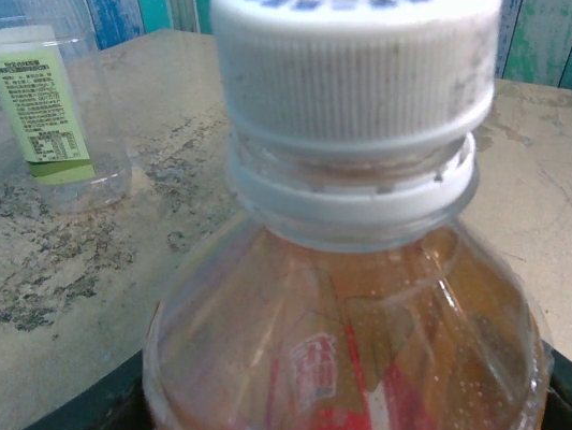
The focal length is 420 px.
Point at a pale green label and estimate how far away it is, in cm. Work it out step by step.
Location: (32, 85)
Edges: (22, 52), (60, 183)
Size in the image = √((60 − 22)² + (183 − 52)²) = 136 px
True size ≈ 8.6 cm
Depth = focal length × true size ÷ size in the image = 420 × 8.6 ÷ 136 = 26.6 cm
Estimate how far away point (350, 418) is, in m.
0.06
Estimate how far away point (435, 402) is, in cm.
6.5
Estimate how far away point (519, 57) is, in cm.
61.0
